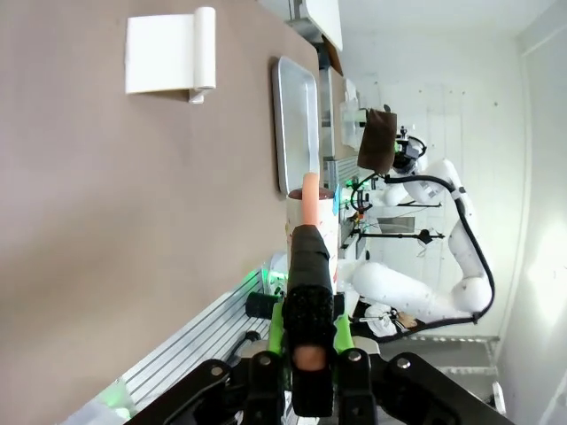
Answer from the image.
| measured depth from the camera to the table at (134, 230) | 366 mm |
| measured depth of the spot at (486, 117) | 2880 mm |
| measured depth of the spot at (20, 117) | 215 mm |
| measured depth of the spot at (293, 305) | 126 mm |
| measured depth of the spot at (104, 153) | 317 mm |
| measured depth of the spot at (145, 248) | 385 mm |
